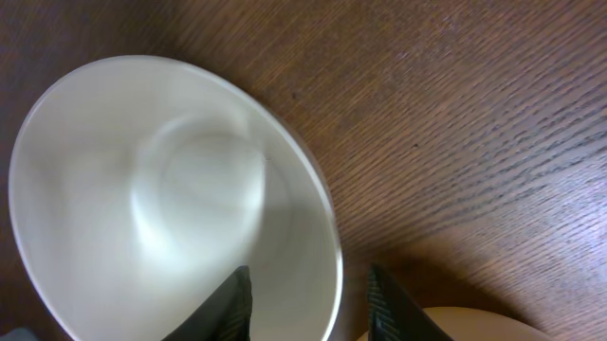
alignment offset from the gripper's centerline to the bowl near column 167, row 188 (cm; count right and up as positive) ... [-9.2, -2.8]
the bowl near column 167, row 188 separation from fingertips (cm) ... 14.8
